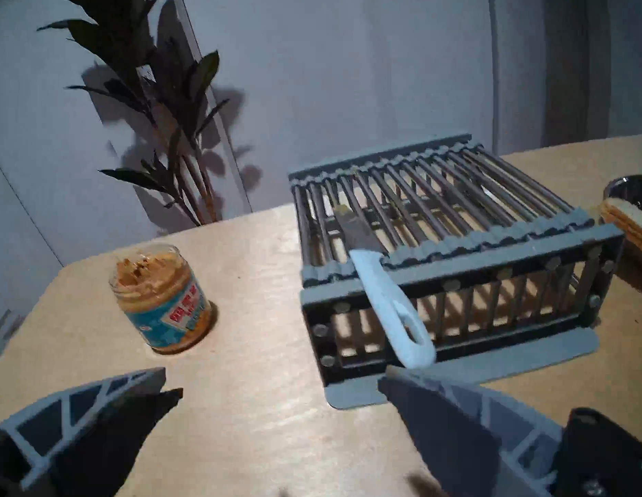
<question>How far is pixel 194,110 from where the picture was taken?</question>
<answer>roughly 1.35 metres</answer>
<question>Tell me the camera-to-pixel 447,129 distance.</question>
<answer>roughly 1.65 metres</answer>
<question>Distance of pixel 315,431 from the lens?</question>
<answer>roughly 0.22 metres</answer>
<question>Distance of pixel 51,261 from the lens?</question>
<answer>roughly 1.81 metres</answer>
